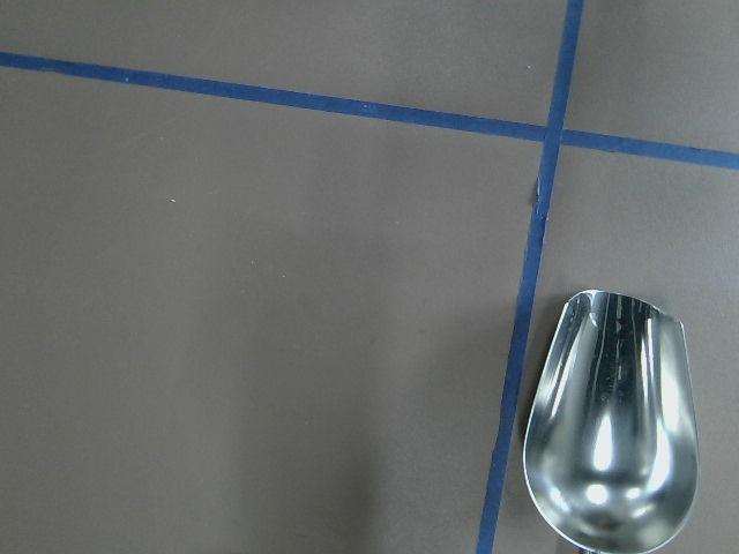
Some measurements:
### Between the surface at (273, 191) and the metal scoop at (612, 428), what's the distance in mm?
approx. 259 mm

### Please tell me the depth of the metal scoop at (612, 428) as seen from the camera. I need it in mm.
approx. 321 mm

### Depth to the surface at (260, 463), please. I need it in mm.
approx. 353 mm

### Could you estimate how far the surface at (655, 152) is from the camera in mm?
approx. 337 mm

